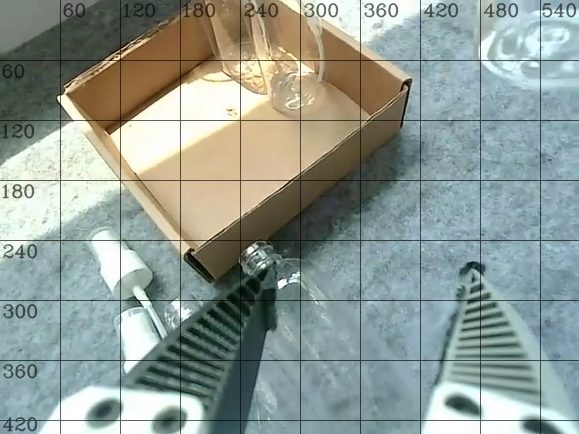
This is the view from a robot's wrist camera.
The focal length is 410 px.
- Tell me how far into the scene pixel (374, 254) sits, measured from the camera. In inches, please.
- 8.7 inches
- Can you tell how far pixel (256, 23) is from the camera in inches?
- 10.5 inches
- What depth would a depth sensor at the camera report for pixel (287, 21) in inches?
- 10.6 inches
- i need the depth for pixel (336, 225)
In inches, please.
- 9.1 inches
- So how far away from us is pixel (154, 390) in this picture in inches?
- 3.3 inches
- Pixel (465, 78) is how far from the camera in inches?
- 10.4 inches
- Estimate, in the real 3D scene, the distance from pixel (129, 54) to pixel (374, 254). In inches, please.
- 8.0 inches
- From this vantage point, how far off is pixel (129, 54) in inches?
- 10.6 inches
